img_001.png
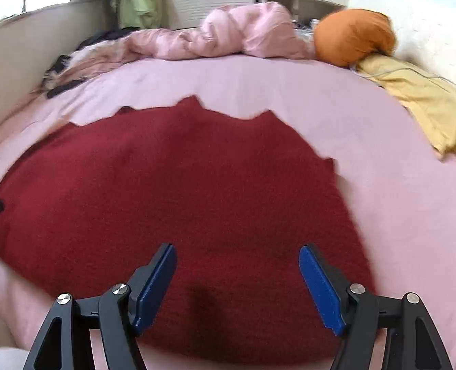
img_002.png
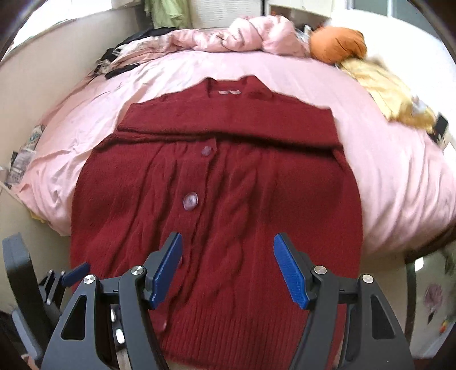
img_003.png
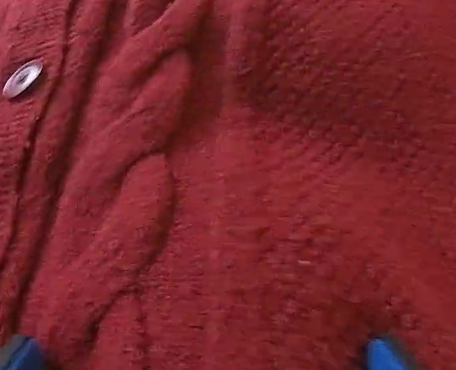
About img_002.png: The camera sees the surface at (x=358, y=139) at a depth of 0.290 meters.
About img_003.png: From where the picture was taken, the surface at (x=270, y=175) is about 0.139 meters away.
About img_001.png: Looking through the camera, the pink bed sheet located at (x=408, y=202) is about 0.186 meters away.
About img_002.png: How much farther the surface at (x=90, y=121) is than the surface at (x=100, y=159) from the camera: 0.140 meters.
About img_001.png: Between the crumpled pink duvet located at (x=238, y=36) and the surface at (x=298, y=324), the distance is 0.871 meters.
